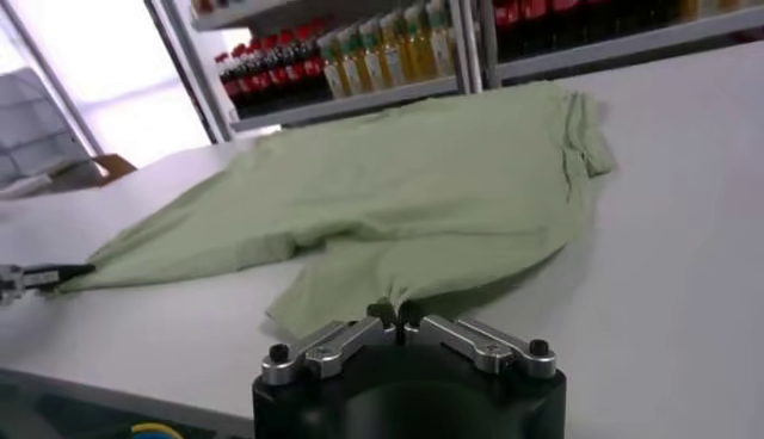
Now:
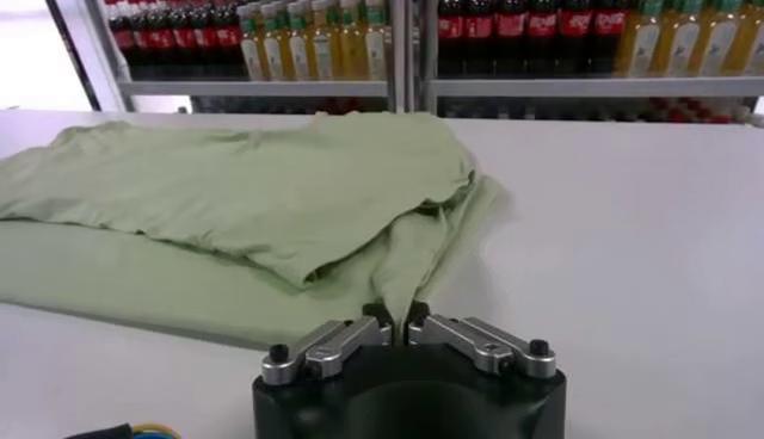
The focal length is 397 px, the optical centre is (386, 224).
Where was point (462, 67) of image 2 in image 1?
[523, 48]
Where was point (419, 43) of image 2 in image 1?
[480, 36]
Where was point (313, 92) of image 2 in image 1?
[389, 98]
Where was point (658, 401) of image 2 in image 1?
[707, 220]
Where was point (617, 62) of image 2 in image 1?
[683, 7]
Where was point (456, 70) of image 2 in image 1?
[515, 54]
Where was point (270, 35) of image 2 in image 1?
[347, 57]
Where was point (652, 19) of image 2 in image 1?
out of view
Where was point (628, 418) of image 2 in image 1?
[684, 231]
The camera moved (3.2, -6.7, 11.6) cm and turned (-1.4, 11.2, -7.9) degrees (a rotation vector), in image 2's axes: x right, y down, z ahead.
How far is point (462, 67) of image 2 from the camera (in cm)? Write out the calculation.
Same point in image 1: (523, 48)
Lens distortion: small
Without the rotation = (523, 48) rotated by (1.4, -11.2, 7.9) degrees = (464, 60)
Shift in y = 60 - 67 = -7 px, too small to triangulate
Depth by eye ~ 99.9 cm
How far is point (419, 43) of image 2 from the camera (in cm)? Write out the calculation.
Same point in image 1: (480, 36)
Lens distortion: small
Without the rotation = (480, 36) rotated by (1.4, -11.2, 7.9) degrees = (426, 40)
Shift in x = 426 - 419 = 7 px, too small to triangulate
Depth by eye ~ 94.1 cm
